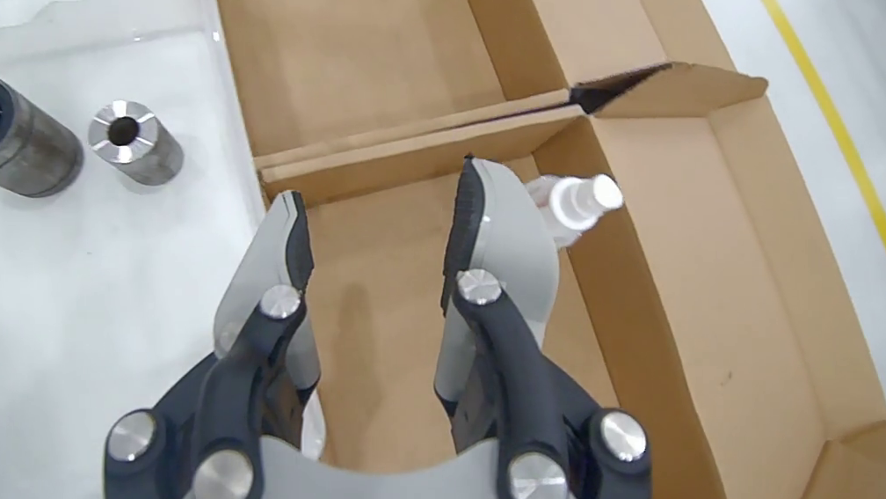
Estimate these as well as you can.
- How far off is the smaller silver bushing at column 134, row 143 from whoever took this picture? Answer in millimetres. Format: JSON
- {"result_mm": 237}
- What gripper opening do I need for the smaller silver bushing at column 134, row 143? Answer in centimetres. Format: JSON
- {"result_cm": 3.6}
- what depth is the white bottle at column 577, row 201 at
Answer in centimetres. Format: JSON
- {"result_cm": 19.1}
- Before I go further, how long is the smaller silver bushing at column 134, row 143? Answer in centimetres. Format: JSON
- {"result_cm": 5.8}
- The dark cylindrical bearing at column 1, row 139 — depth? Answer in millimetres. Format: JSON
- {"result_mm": 205}
